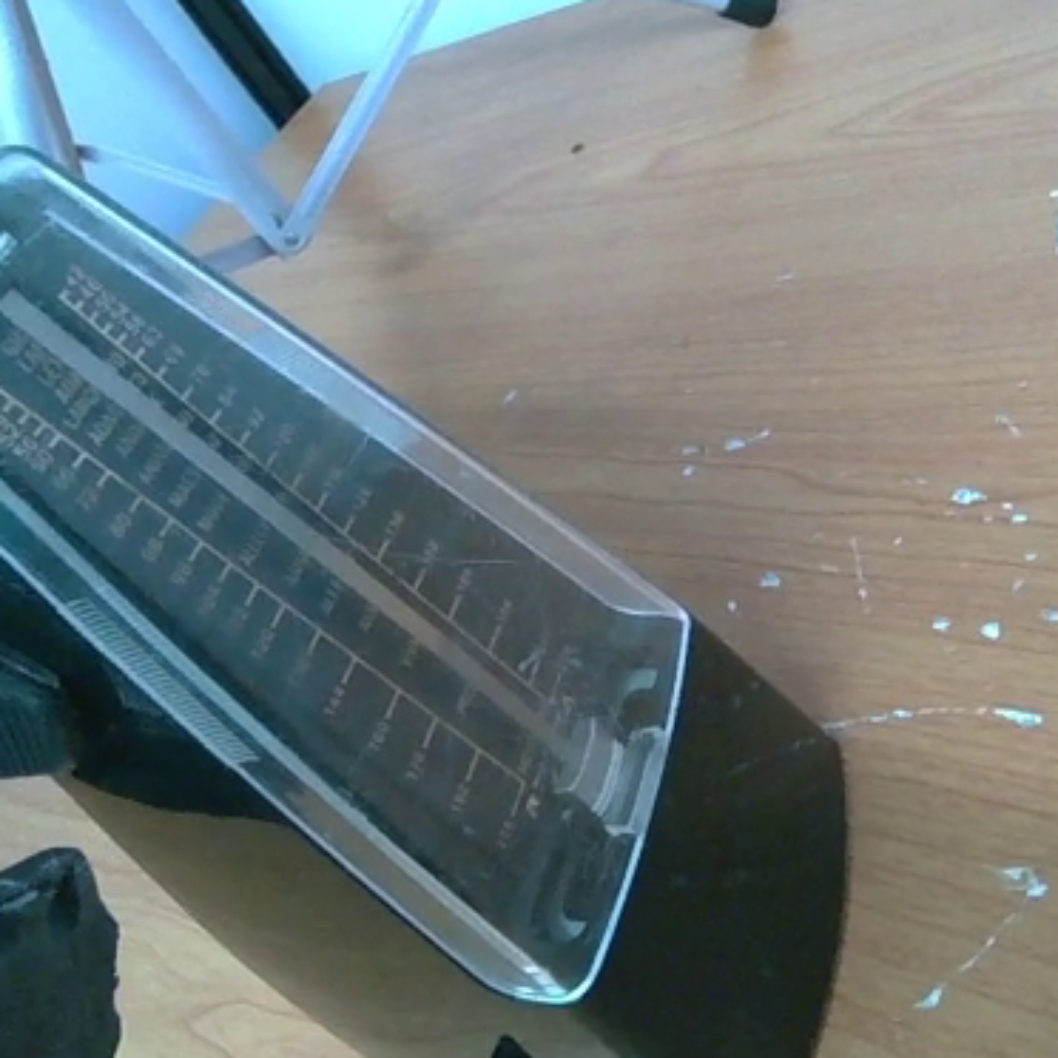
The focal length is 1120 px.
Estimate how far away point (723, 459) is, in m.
0.346
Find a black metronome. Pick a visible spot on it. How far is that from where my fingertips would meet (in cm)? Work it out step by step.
Where the fingertips would meet: at (656, 911), depth ≈ 9.6 cm
Black metronome: at (442, 766), depth ≈ 16.7 cm
Forward = object depth − fingertip depth = 16.7 − 9.6 = 7.1 cm
Right of the fingertips ≈ -3.1 cm
Down from the fingertips ≈ 0.3 cm
Distance = √(forward² + right² + down²) = √(7.1² + (-3.1)² + 0.3²) = 7.8 cm
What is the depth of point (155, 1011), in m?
0.311
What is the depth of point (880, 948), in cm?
22.5
